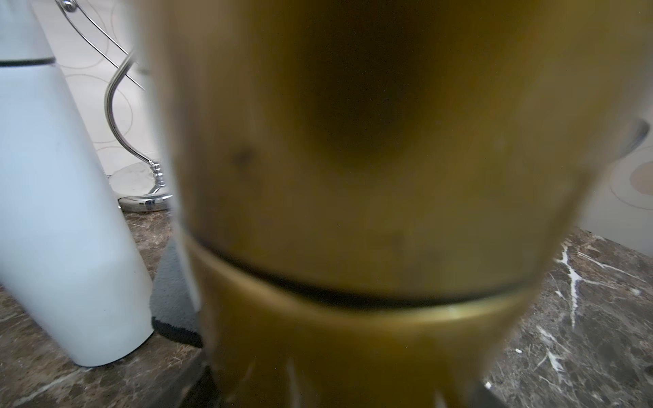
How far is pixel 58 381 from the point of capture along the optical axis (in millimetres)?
170

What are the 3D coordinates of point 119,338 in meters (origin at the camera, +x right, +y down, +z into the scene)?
(-0.158, 0.098, 0.176)

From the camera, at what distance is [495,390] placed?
0.193 meters

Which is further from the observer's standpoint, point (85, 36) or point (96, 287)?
point (85, 36)

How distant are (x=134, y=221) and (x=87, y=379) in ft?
0.651

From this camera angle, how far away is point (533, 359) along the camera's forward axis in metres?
0.217

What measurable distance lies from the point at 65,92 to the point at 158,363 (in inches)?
7.43

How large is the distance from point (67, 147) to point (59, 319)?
107 millimetres

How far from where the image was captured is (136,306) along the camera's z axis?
7.23 inches

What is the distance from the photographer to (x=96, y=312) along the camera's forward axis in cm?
15.7

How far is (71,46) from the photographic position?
352 mm

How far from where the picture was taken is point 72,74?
363mm

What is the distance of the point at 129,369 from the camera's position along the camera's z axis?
0.180m

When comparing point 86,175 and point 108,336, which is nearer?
point 86,175

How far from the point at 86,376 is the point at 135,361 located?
3.1 centimetres

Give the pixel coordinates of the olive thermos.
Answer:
(353,177)

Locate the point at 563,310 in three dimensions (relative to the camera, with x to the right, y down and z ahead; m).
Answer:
(0.279, 0.117, 0.265)

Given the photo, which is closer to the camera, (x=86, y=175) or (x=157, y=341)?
(x=86, y=175)
